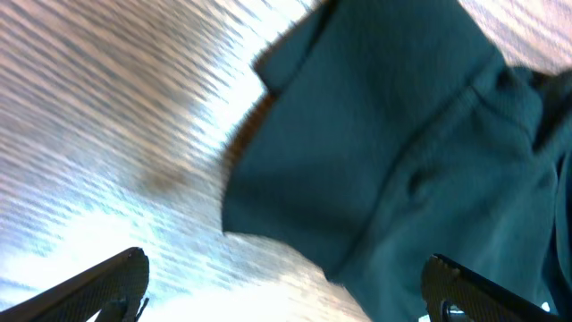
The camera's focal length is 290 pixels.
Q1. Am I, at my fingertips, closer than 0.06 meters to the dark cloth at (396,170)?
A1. no

